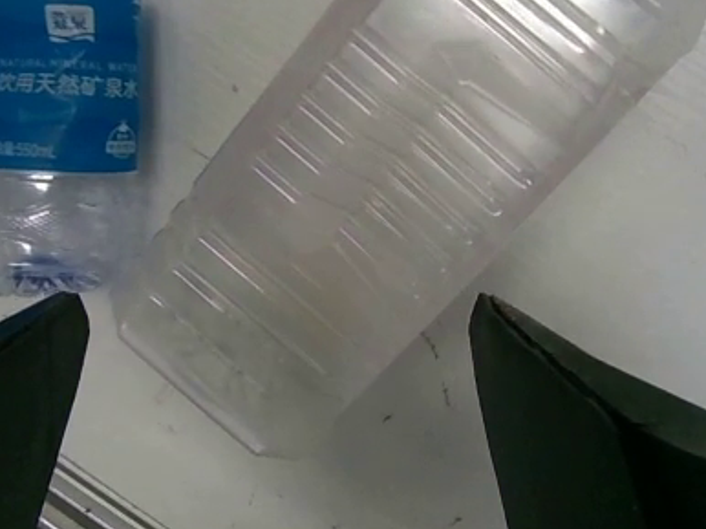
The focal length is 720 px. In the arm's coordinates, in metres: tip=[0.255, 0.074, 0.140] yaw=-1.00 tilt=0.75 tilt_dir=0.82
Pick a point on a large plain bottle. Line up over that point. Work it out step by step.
Large plain bottle: at (438, 147)
Going straight down, the gripper lands at: (326, 260)
Error right in the image ≈ 0.029 m
Error up in the image ≈ 0.031 m
Image right, in the arm's axes = (cos(yaw), sin(yaw)) = (cos(-1.00), sin(-1.00)) = (0.540, -0.841)
Image up, in the arm's axes = (-sin(yaw), cos(yaw)) = (0.841, 0.540)
Move = error right × image right + error up × image up = 0.029 × (0.540, -0.841) + 0.031 × (0.841, 0.540) = (0.042, -0.008) m
New position = tip + move = (0.255, 0.074) + (0.042, -0.008) = (0.297, 0.066) m
Length of the move = √(0.042² + (-0.008)²) = 0.043 m
Lined up already (within 0.02 m)? 0.043 ≥ 0.02, so no
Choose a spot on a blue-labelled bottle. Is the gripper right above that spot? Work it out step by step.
Blue-labelled bottle: at (33, 74)
Going straight down, the gripper lands at: (326, 260)
Error right in the image ≈ -0.105 m
Error up in the image ≈ 0.052 m
Image right, in the arm's axes = (cos(yaw), sin(yaw)) = (cos(-1.00), sin(-1.00)) = (0.540, -0.841)
Image up, in the arm's axes = (-sin(yaw), cos(yaw)) = (0.841, 0.540)
Move = error right × image right + error up × image up = -0.105 × (0.540, -0.841) + 0.052 × (0.841, 0.540) = (-0.013, 0.116) m
New position = tip + move = (0.255, 0.074) + (-0.013, 0.116) = (0.242, 0.190) m
Length of the move = √((-0.013)² + 0.116²) = 0.117 m
Lined up (within 0.02 m)? 0.117 ≥ 0.02, so no
